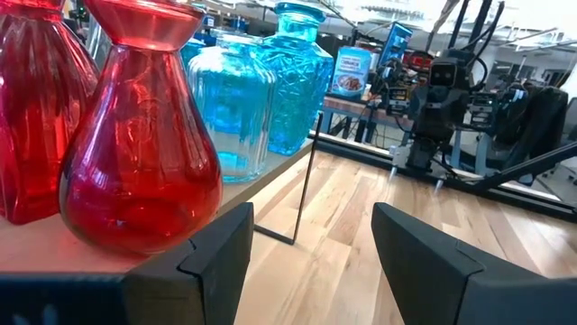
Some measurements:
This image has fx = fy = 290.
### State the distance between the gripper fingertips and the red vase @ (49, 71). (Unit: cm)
Looks like 13.2cm.

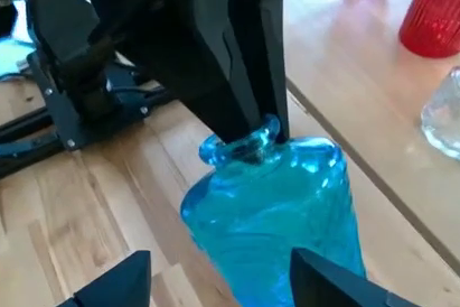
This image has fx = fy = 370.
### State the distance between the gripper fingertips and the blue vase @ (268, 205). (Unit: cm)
Looks like 3.0cm.

